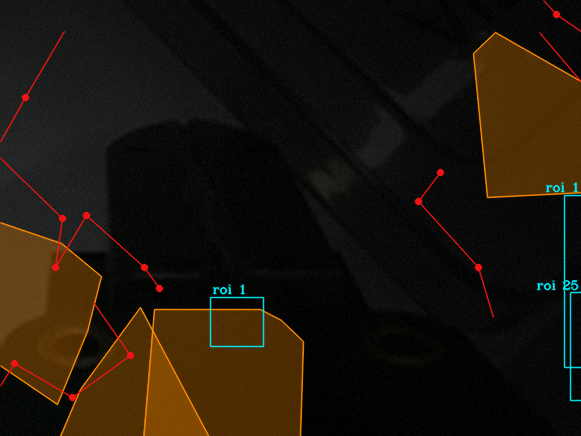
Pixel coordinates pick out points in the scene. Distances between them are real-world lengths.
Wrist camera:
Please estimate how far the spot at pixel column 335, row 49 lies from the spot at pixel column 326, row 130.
0.018 meters
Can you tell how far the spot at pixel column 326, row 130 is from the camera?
0.111 meters
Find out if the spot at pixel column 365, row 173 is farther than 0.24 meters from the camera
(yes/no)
no
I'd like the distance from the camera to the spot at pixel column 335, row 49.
0.124 meters
